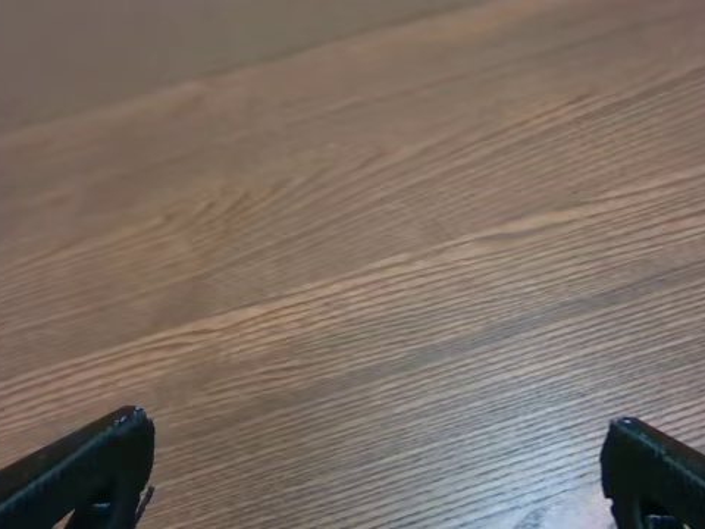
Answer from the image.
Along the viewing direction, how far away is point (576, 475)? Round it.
20 cm
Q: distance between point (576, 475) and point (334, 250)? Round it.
19 cm
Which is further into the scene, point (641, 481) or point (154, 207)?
point (154, 207)
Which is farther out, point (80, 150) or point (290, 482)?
point (80, 150)
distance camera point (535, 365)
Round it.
24 cm
